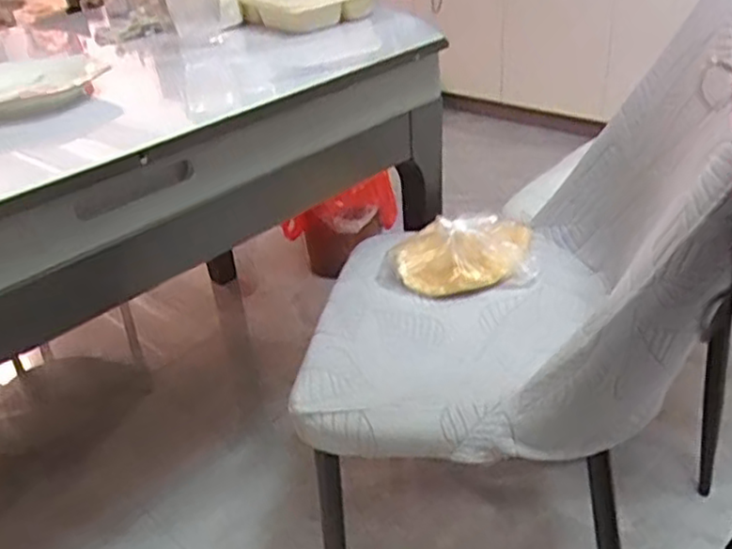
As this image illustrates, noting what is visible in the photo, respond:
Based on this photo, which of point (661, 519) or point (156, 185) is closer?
point (156, 185)

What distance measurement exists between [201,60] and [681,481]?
40.24 inches

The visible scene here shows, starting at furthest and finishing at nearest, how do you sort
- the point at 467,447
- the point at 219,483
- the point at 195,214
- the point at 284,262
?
the point at 284,262, the point at 219,483, the point at 195,214, the point at 467,447

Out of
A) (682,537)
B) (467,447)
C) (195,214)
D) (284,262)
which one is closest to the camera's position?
(467,447)

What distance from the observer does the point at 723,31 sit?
28.68 inches

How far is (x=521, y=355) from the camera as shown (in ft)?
2.621

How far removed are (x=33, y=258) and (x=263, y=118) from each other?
29.6cm

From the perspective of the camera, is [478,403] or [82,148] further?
[82,148]

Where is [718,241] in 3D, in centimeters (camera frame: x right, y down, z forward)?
(30.6, -2.9, 60.0)

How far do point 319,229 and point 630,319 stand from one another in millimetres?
1086

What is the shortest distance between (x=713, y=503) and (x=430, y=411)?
2.133 ft

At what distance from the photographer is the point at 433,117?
1.088 m

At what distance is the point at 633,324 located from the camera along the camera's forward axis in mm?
638

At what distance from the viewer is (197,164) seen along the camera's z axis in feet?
2.561

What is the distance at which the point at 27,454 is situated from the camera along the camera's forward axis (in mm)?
1397

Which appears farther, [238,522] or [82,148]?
[238,522]

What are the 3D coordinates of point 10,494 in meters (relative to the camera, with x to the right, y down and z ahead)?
(-0.709, 0.440, 1.377)

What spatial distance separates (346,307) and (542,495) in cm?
52.4

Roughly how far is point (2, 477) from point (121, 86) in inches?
35.51

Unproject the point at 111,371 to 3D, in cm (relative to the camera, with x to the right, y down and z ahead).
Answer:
(-57.6, 22.0, 156.0)

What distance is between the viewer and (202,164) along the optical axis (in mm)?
787

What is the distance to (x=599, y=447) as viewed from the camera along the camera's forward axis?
29.72 inches

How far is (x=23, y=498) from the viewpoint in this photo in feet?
4.563
